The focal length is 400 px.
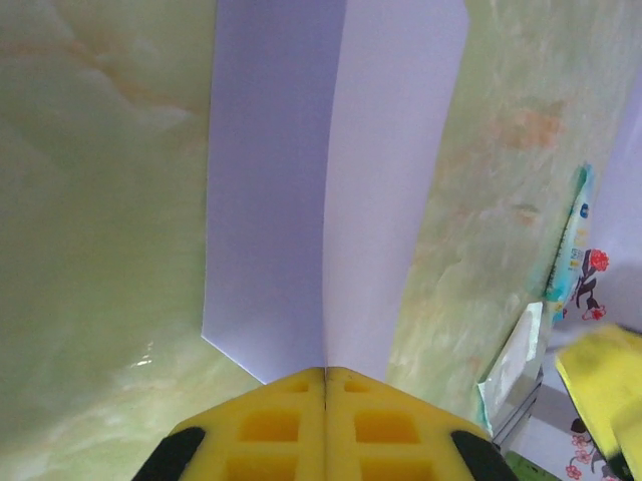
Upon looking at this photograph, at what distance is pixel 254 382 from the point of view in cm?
12.4

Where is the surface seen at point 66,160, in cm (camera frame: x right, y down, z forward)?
(-4.6, -1.4, 7.0)

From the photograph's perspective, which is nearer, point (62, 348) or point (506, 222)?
point (62, 348)

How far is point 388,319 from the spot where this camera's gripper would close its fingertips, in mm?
89

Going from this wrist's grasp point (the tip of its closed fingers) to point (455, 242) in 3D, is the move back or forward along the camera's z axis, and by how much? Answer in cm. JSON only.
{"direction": "forward", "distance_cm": 11.6}

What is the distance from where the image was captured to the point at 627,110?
529 millimetres

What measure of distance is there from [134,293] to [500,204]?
22.6cm

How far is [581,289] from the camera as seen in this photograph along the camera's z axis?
22.68 inches

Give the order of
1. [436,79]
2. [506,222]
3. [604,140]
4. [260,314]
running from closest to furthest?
[260,314] < [436,79] < [506,222] < [604,140]

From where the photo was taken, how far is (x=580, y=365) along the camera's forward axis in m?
0.172

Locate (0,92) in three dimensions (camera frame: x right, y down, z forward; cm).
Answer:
(-5.1, -2.3, 6.2)

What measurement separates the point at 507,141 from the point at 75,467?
9.44 inches

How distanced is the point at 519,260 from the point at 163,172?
0.307 metres

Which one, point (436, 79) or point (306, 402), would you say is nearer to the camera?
point (306, 402)

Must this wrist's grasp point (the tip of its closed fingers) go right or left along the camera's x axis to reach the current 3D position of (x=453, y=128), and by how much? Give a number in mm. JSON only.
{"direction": "right", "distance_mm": 58}

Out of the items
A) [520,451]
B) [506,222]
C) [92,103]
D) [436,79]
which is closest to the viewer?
[92,103]

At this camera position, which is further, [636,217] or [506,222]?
[636,217]

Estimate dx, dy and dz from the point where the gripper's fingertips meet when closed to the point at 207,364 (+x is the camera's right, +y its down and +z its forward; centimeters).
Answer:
(-3.2, 0.4, 1.3)

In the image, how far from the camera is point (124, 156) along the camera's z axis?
0.255 feet

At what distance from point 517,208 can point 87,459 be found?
0.277 metres

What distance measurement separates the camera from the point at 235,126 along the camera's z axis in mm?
91

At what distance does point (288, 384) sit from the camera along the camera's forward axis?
0.081 metres

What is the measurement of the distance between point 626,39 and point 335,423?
1.647 feet

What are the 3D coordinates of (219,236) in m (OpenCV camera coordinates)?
(-0.025, -0.001, 0.097)

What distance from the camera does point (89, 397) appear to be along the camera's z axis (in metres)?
0.086

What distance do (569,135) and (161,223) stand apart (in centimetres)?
35.3

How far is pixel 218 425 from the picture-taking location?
0.214 ft
